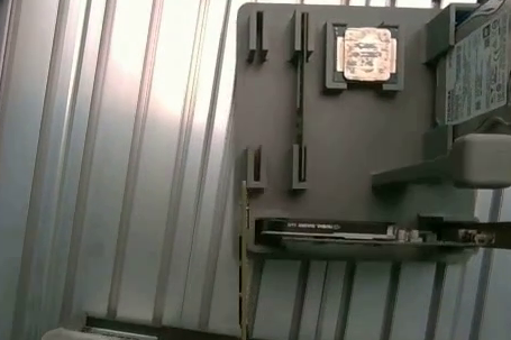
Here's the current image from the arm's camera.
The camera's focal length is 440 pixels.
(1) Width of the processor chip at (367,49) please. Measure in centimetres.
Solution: 4.9
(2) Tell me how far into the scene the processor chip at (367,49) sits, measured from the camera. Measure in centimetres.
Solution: 36.1
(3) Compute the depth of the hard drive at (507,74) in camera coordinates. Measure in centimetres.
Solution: 28.0
